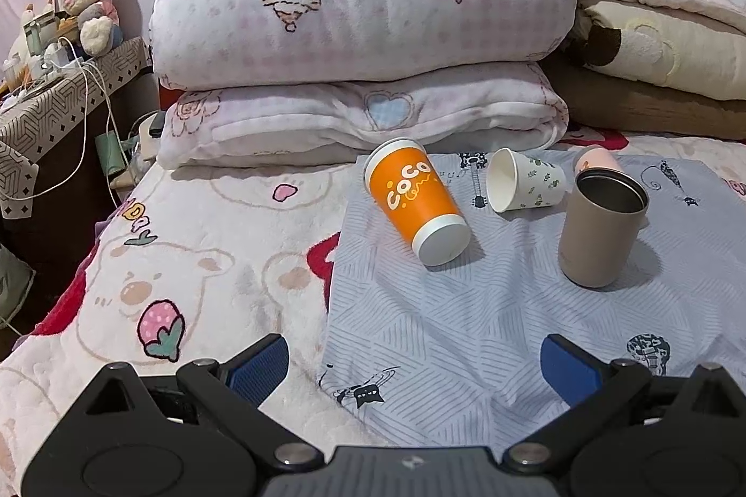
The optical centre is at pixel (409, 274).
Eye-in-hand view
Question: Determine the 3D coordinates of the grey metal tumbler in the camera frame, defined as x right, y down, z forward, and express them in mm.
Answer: (167, -15, 320)

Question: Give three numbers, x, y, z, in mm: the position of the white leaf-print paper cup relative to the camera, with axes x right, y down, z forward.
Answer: (126, -72, 414)

